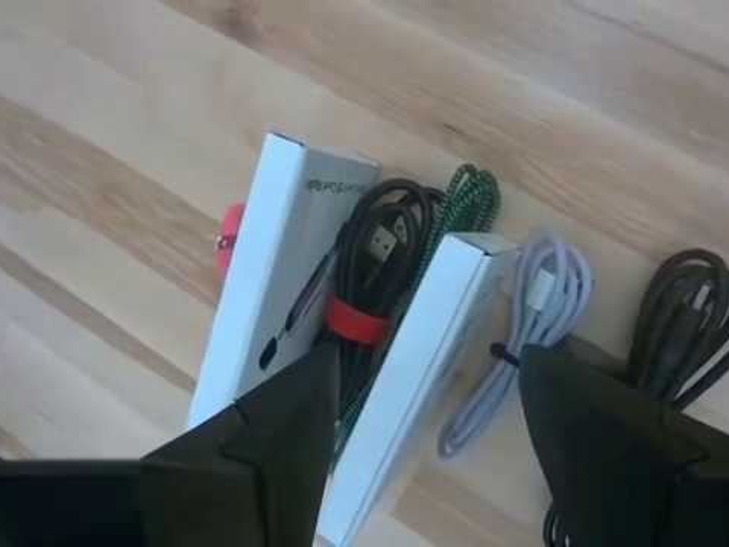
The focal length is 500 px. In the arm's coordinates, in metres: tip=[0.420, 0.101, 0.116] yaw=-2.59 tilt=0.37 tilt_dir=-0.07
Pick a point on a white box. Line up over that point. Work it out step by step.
White box: at (471, 263)
Going straight down, the gripper lands at: (463, 317)
Gap right in the image ≈ 0.003 m
Gap up in the image ≈ 0.016 m
Image right, in the arm's axes = (cos(yaw), sin(yaw)) = (cos(-2.59), sin(-2.59)) = (-0.852, -0.524)
Image up, in the arm's axes = (-sin(yaw), cos(yaw)) = (0.524, -0.852)
Move = gap right · image right + gap up · image up = 0.003 · (-0.852, -0.524) + 0.016 · (0.524, -0.852) = (0.006, -0.015) m
New position = tip + move = (0.420, 0.101) + (0.006, -0.015) = (0.426, 0.086) m
Distance to move = √(0.006² + (-0.015)²) = 0.016 m
Lined up already (within 0.02 m)? 0.016 < 0.02, so yes
